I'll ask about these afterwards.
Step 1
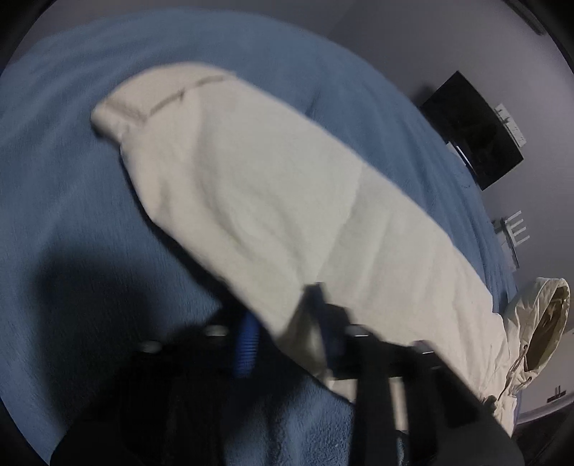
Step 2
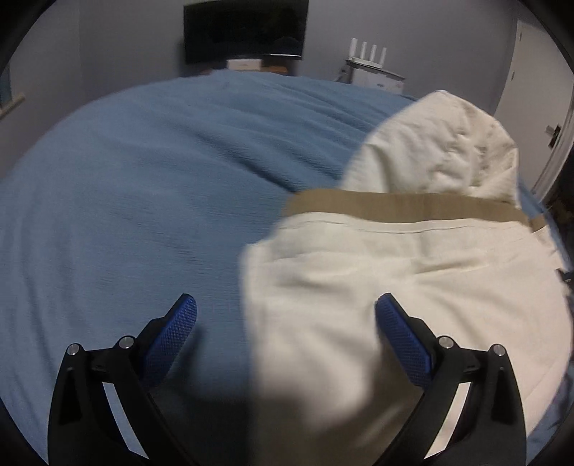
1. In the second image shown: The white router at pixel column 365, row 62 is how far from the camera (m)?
Depth: 0.930 metres.
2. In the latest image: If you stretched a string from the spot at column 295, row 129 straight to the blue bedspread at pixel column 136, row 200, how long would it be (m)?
Straight line: 0.196 metres.
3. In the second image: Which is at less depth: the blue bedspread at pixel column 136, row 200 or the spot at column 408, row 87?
The blue bedspread at pixel column 136, row 200, I think.
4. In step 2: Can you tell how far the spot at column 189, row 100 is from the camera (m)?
About 0.304 metres from the camera.
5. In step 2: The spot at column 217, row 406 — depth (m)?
Approximately 0.089 metres.
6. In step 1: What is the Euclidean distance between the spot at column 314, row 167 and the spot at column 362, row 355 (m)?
~0.128 metres
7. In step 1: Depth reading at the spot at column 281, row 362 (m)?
Roughly 0.108 metres.
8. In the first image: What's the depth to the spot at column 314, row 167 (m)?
Somewhere near 0.156 metres.
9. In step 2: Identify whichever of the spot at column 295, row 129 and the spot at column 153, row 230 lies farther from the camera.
Probably the spot at column 295, row 129.
